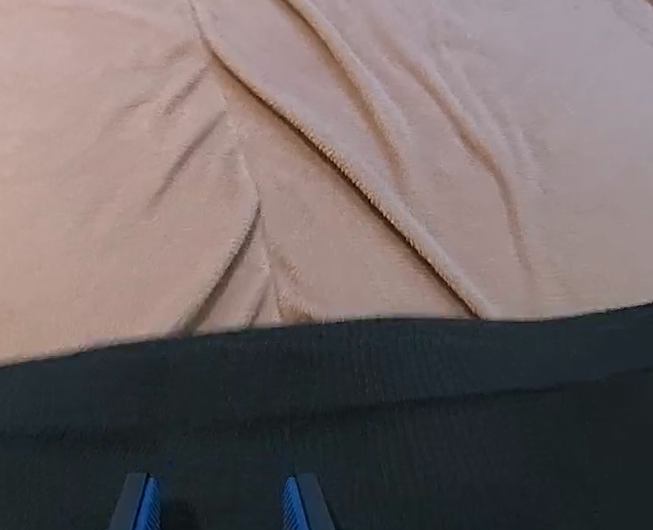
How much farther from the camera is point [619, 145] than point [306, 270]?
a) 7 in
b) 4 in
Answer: b) 4 in
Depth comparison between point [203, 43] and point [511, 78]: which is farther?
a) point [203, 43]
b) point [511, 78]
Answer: b) point [511, 78]
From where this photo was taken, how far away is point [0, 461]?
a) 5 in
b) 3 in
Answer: a) 5 in
